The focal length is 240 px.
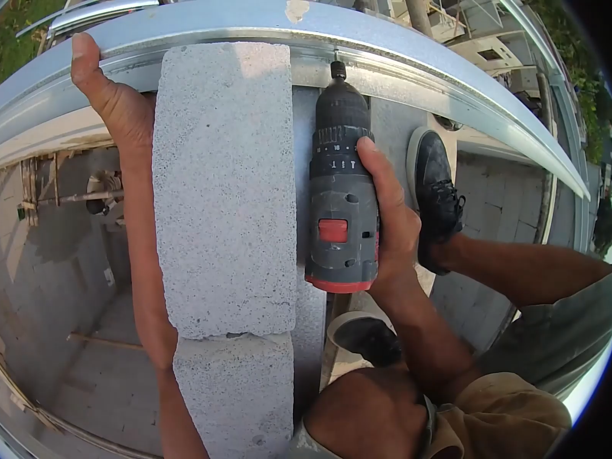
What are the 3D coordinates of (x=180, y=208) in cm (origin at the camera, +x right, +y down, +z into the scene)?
(-6.2, -1.0, 10.4)

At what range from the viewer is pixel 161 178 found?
3.86 inches

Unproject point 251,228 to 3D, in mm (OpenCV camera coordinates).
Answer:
(-28, -1, 118)

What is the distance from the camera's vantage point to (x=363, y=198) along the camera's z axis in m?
0.146

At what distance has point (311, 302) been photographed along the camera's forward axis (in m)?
0.203

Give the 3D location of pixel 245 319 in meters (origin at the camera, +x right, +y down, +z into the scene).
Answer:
(-0.034, 0.052, 0.125)

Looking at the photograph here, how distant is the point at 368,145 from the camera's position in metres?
0.138

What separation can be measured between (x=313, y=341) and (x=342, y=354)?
0.404m

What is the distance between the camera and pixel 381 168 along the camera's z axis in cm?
14.0

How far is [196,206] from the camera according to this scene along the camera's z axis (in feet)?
0.351

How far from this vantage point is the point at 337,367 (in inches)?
21.83

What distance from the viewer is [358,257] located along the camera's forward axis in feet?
0.488

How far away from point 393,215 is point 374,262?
0.112 feet

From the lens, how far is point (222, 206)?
0.365 ft

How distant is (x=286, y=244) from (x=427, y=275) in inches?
20.51

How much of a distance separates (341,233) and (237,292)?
0.073 metres

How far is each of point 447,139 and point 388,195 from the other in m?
0.434

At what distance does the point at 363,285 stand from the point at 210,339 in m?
0.104
